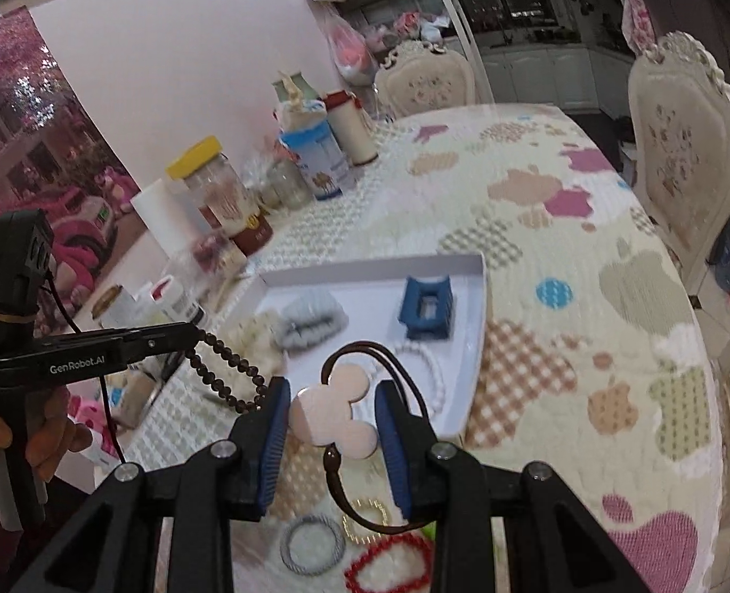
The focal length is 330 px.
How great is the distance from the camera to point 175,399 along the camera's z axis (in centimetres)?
39.2

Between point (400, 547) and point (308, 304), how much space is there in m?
0.268

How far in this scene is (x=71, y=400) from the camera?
13.34 inches

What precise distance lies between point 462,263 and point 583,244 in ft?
0.533

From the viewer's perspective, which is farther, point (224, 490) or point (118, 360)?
point (118, 360)

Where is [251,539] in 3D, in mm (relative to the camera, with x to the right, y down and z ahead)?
(-97, 223, 224)

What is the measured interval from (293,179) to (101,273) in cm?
45.6

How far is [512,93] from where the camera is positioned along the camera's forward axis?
246.5 centimetres

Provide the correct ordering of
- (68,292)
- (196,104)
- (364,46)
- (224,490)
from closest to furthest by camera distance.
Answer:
1. (224,490)
2. (68,292)
3. (196,104)
4. (364,46)

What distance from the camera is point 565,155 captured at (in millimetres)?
475

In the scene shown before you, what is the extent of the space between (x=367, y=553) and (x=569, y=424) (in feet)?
0.608

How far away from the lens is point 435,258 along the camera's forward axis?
367mm

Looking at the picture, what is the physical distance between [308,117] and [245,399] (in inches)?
19.68

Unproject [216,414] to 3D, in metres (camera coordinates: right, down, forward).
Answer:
(-0.181, 0.147, 0.354)

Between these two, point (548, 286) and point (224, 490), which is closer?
point (224, 490)

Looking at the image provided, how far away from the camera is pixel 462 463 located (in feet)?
0.231

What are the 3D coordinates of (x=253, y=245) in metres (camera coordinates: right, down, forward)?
(-0.224, -0.105, 0.630)

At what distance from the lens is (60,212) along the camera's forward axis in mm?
373

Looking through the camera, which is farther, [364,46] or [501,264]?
[364,46]

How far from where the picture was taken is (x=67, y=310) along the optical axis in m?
0.394

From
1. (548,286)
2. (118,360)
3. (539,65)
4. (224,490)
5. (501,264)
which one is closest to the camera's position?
(224,490)

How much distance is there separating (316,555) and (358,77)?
1.617 m

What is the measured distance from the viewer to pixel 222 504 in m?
0.056
